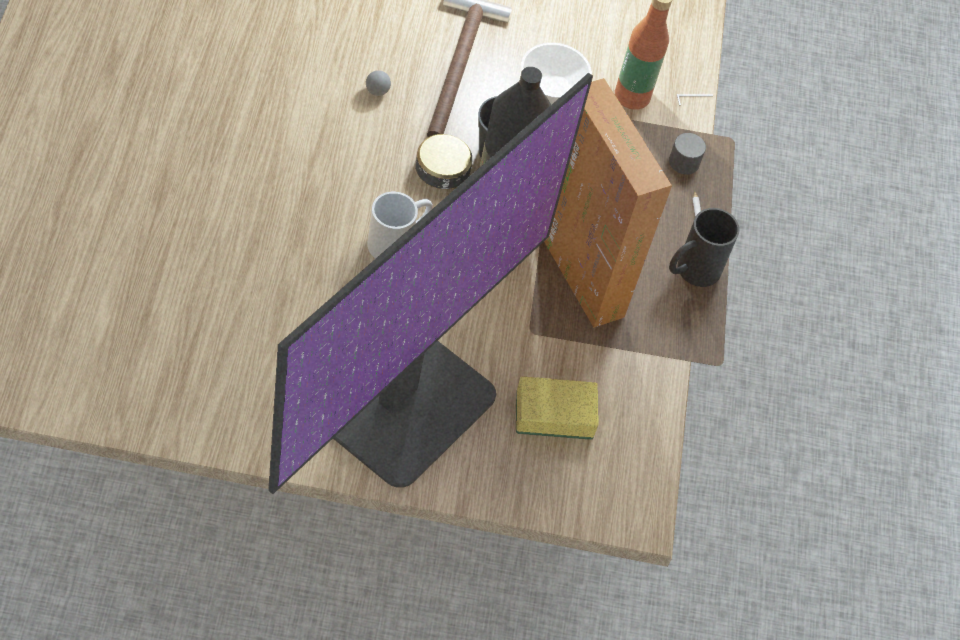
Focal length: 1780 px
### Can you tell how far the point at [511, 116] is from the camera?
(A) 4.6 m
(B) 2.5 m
(B)

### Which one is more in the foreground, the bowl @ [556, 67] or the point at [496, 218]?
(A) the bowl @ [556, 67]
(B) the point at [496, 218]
(B)

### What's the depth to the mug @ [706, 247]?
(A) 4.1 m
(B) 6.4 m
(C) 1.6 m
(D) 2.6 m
(D)

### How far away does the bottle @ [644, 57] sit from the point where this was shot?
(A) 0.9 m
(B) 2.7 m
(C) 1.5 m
(B)

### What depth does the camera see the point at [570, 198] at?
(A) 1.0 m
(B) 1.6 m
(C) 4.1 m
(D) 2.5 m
(D)

